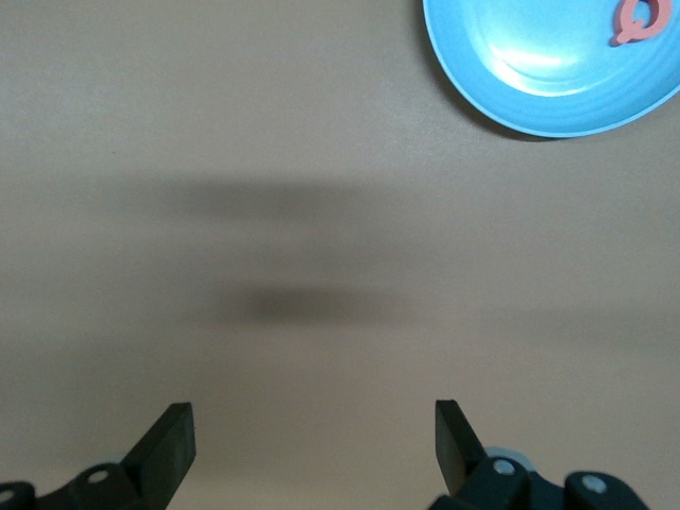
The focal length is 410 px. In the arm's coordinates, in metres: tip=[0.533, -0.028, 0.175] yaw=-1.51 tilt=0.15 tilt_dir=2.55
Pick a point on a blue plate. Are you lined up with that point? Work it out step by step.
Blue plate: pixel (534, 63)
Going straight down, the gripper lands at: (346, 278)
Gap right in the image ≈ 0.135 m
Gap up in the image ≈ 0.159 m
Image right, in the arm's axes = (cos(yaw), sin(yaw)) = (cos(-1.51), sin(-1.51)) = (0.061, -0.998)
Image up, in the arm's axes = (-sin(yaw), cos(yaw)) = (0.998, 0.061)
Move = gap right · image right + gap up · image up = 0.135 · (0.061, -0.998) + 0.159 · (0.998, 0.061) = (0.167, -0.125) m
Goal = tip + move = (0.533, -0.028) + (0.167, -0.125) = (0.700, -0.153) m
Distance to move = √(0.167² + (-0.125)²) = 0.209 m
Lined up (within 0.02 m)? 0.209 ≥ 0.02, so no
